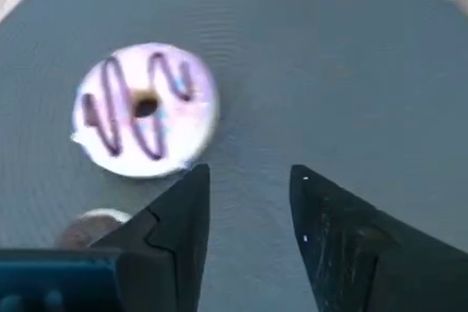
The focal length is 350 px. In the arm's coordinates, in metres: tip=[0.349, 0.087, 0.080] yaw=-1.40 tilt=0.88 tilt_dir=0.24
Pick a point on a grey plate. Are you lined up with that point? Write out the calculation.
Grey plate: pixel (369, 94)
Going straight down, the gripper lands at: (252, 245)
Offset right in the picture ≈ 0.076 m
Offset up in the picture ≈ 0.088 m
Picture right, in the arm's axes = (cos(yaw), sin(yaw)) = (cos(-1.40), sin(-1.40)) = (0.170, -0.985)
Picture up, in the arm's axes = (-sin(yaw), cos(yaw)) = (0.985, 0.170)
Move = offset right × picture right + offset up × picture up = 0.076 × (0.170, -0.985) + 0.088 × (0.985, 0.170) = (0.100, -0.060) m
Target = tip + move = (0.349, 0.087) + (0.100, -0.060) = (0.449, 0.027) m
Distance to move = √(0.100² + (-0.060)²) = 0.117 m
Lined up (within 0.02 m)? 0.117 ≥ 0.02, so no
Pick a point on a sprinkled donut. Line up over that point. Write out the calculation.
Sprinkled donut: pixel (145, 105)
Going straight down, the gripper lands at: (252, 245)
Offset right in the picture ≈ -0.058 m
Offset up in the picture ≈ 0.074 m
Picture right, in the arm's axes = (cos(yaw), sin(yaw)) = (cos(-1.40), sin(-1.40)) = (0.170, -0.985)
Picture up, in the arm's axes = (-sin(yaw), cos(yaw)) = (0.985, 0.170)
Move = offset right × picture right + offset up × picture up = -0.058 × (0.170, -0.985) + 0.074 × (0.985, 0.170) = (0.063, 0.070) m
Target = tip + move = (0.349, 0.087) + (0.063, 0.070) = (0.412, 0.157) m
Distance to move = √(0.063² + 0.070²) = 0.094 m
Lined up to begin with (within 0.02 m)? 0.094 ≥ 0.02, so no
